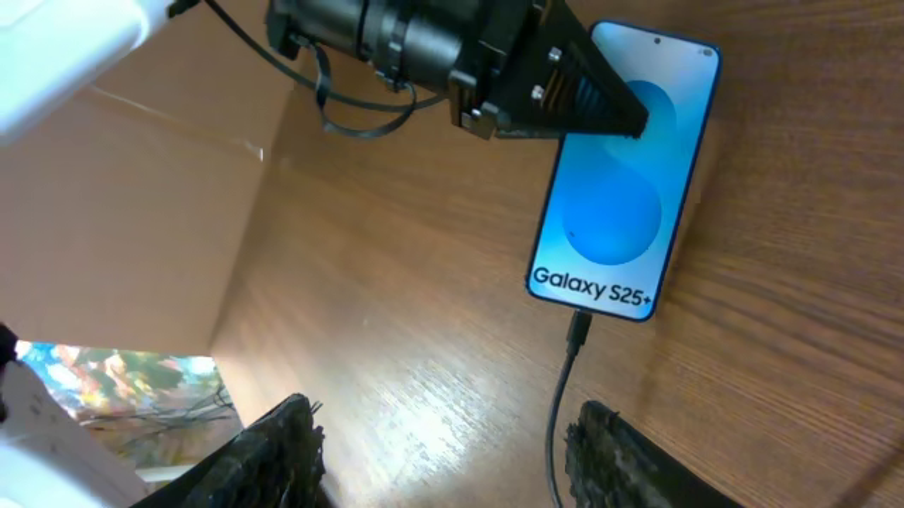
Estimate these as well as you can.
The distance from the gripper fingertips to the phone is what (inches)? Format: JSON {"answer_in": 7.8}
